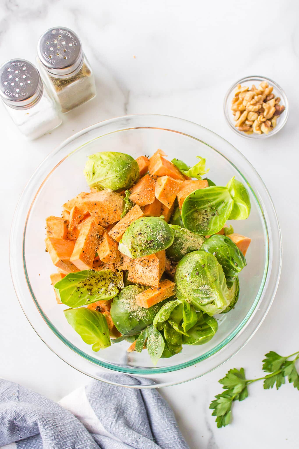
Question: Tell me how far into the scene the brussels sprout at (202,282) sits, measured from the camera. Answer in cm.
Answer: 36.7 cm

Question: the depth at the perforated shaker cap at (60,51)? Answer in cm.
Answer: 41.3 cm

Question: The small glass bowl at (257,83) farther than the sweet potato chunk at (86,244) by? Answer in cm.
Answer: 9.3 cm

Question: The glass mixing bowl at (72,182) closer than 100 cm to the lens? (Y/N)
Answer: Y

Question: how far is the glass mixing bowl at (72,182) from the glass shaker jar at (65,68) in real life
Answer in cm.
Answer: 10.2 cm

